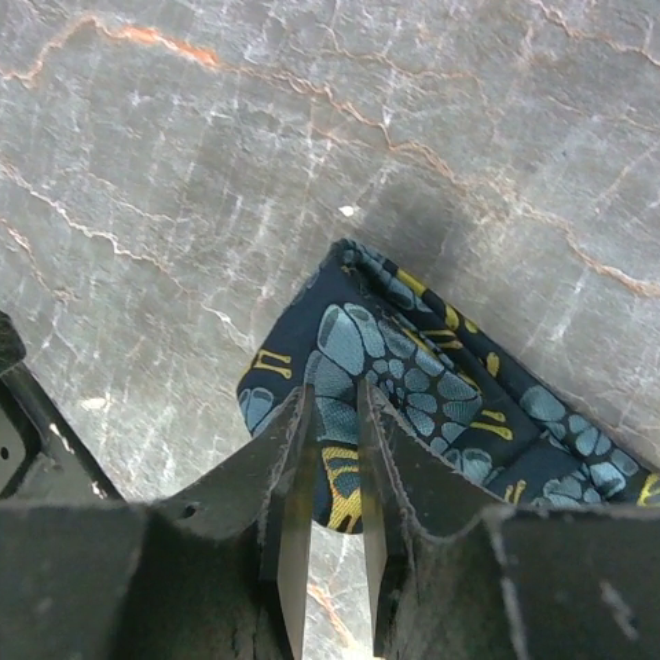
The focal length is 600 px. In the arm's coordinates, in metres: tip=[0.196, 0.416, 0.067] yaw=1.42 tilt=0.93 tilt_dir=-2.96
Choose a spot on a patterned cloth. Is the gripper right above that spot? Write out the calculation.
Patterned cloth: at (367, 326)
Spot straight below the gripper: (335, 398)
Gap right in the picture ≈ 0.007 m
Gap up in the picture ≈ 0.018 m
Picture right, in the arm's axes = (cos(yaw), sin(yaw)) = (cos(1.42), sin(1.42)) = (0.150, 0.989)
Picture up, in the arm's axes = (-sin(yaw), cos(yaw)) = (-0.989, 0.150)
Move = gap right × picture right + gap up × picture up = 0.007 × (0.150, 0.989) + 0.018 × (-0.989, 0.150) = (-0.017, 0.010) m
New position = tip + move = (0.196, 0.416) + (-0.017, 0.010) = (0.179, 0.426) m
Length of the move = √((-0.017)² + 0.010²) = 0.01972 m
Lined up (within 0.02 m)? 0.01972 < 0.02, so yes
